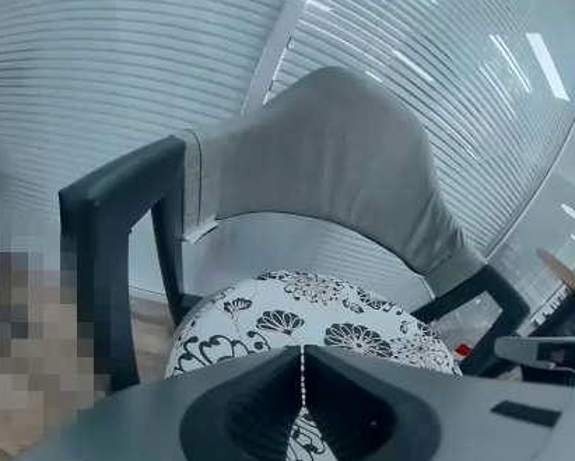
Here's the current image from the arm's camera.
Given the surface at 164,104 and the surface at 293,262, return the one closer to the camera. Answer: the surface at 164,104
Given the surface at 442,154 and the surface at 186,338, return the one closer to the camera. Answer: the surface at 186,338
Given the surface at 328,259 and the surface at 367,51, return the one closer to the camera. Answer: the surface at 367,51
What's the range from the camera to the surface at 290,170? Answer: approximately 0.311 meters
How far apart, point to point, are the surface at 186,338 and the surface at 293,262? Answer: approximately 0.462 meters
